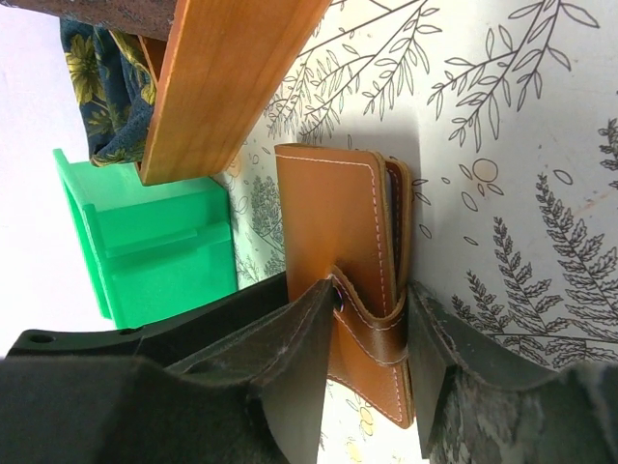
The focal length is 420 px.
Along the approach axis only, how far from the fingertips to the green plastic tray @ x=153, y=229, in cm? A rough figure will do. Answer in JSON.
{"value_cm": 7}
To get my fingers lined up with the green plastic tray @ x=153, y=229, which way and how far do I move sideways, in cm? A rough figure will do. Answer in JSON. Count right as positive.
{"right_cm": -13}
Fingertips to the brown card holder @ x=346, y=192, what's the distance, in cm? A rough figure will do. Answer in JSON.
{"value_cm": 4}
